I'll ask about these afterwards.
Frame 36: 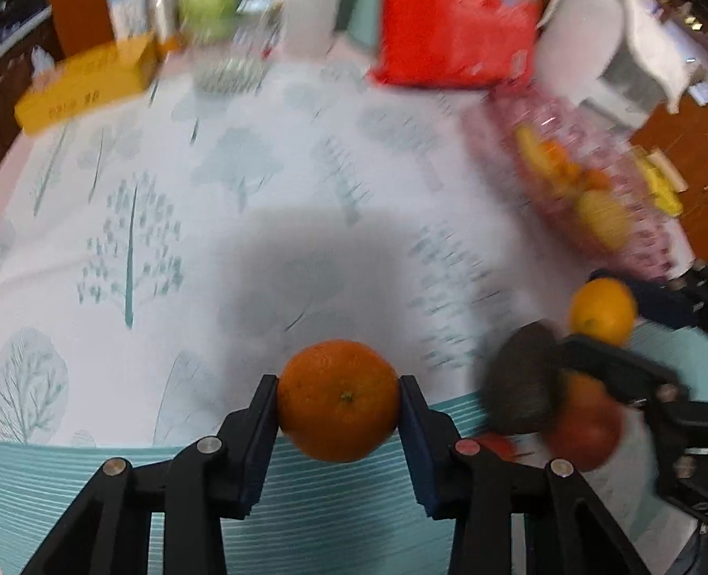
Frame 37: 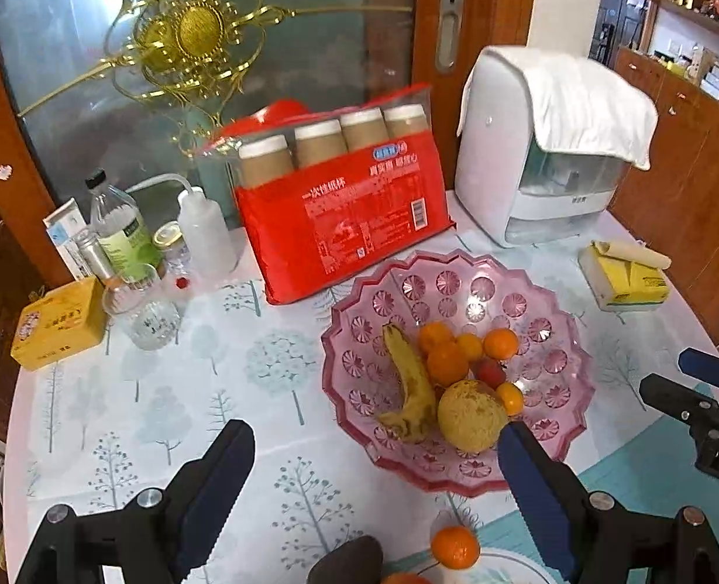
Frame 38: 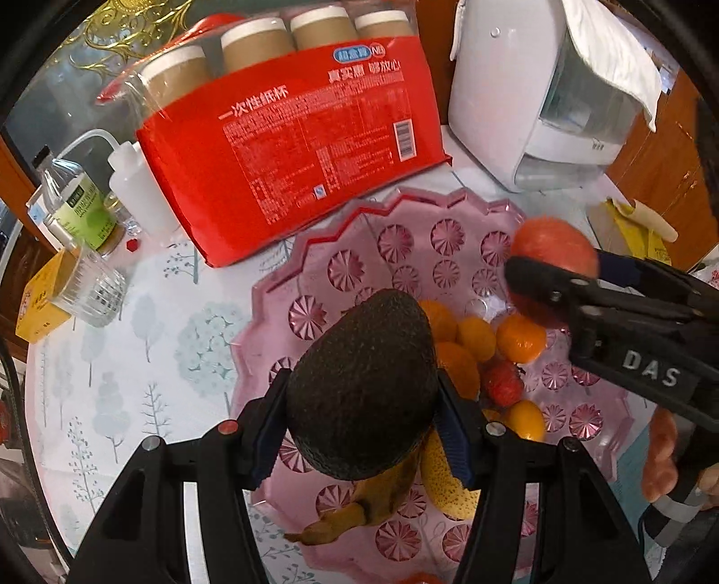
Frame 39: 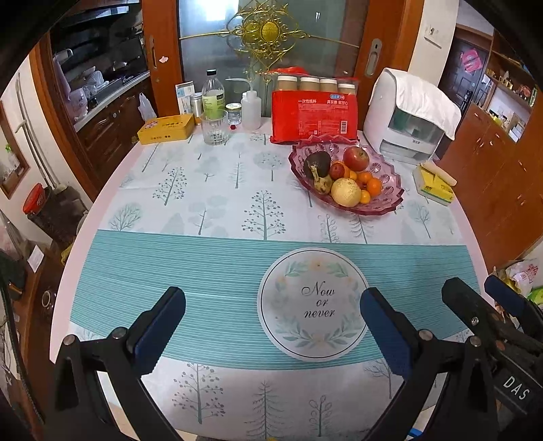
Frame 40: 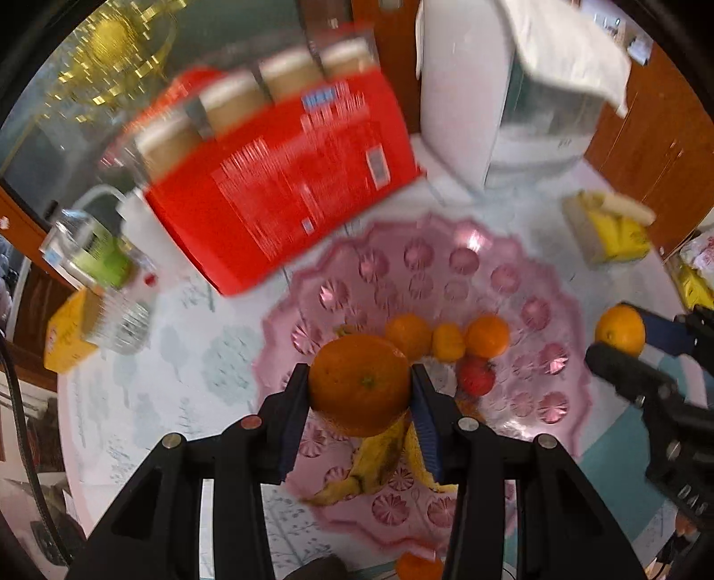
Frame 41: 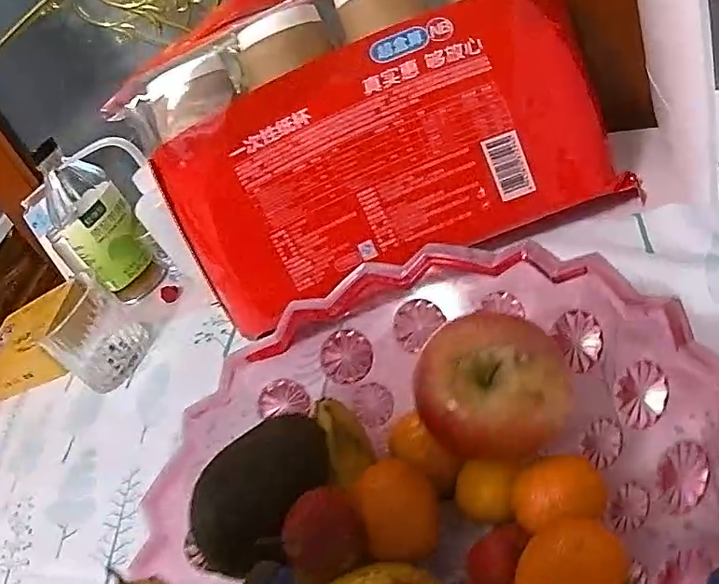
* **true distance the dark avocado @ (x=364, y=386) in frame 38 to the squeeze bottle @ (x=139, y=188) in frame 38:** 30.3cm
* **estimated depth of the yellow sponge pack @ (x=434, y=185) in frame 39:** 46.4cm
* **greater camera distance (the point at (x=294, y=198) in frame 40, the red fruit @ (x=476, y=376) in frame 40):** the point at (x=294, y=198) in frame 40
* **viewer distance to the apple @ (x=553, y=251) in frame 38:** 11.5cm
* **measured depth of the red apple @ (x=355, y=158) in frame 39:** 44.4cm
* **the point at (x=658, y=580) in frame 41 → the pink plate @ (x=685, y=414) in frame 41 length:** 6.6cm
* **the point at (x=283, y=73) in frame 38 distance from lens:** 14.4cm
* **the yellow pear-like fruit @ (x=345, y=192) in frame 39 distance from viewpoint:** 38.9cm
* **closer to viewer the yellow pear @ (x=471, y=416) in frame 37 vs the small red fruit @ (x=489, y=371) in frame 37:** the yellow pear
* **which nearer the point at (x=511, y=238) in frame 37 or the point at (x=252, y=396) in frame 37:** the point at (x=252, y=396) in frame 37
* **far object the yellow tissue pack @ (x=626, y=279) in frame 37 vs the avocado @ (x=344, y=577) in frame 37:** the yellow tissue pack
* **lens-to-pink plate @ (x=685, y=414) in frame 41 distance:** 18.8cm
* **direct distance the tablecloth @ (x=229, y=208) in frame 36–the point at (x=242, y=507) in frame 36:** 19.9cm
